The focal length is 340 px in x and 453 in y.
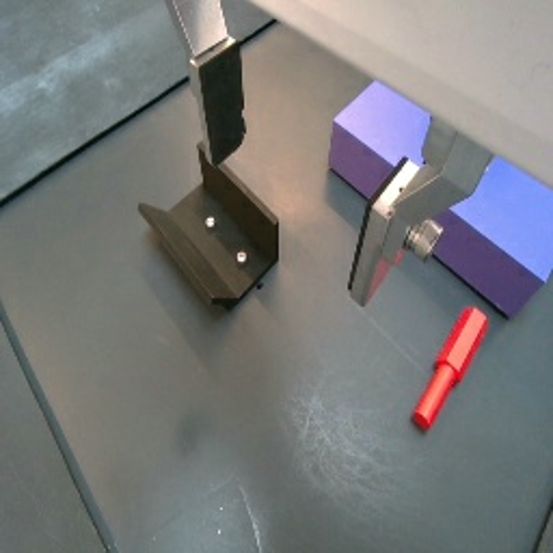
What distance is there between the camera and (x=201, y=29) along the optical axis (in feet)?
0.47

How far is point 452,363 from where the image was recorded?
286mm

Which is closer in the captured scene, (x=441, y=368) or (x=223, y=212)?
(x=441, y=368)

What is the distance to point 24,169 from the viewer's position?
39.6cm

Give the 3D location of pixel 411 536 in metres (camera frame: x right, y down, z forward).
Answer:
(0.106, 0.147, 0.250)

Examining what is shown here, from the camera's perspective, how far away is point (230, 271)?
0.34m

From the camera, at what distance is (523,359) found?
0.31 meters

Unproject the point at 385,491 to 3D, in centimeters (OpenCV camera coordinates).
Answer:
(9.0, 12.7, 26.3)

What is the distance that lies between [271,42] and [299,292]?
35.6cm

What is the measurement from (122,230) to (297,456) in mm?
260

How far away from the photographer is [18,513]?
227 millimetres

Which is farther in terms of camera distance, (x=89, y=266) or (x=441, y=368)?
(x=89, y=266)

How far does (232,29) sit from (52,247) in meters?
0.35

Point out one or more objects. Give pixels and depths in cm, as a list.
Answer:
- board [372, 145]: 35.3 cm

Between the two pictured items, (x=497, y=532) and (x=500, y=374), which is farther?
(x=500, y=374)

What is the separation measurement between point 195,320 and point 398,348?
19.4 cm

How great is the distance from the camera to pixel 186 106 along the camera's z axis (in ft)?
1.54

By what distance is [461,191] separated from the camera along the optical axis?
90mm
